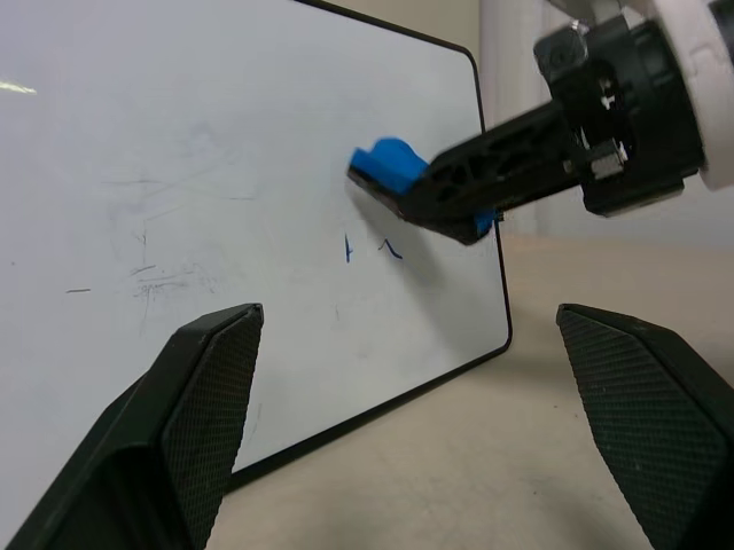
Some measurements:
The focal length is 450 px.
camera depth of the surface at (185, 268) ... 0.16 meters
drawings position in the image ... (390, 248)
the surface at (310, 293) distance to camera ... 0.19 meters
